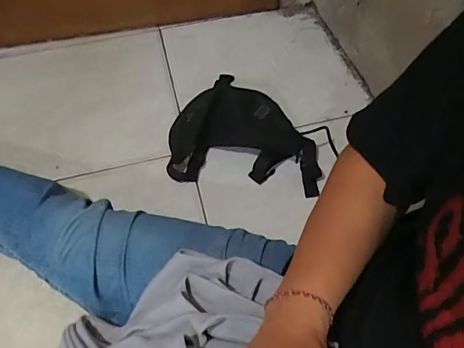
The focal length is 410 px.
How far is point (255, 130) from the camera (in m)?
0.648
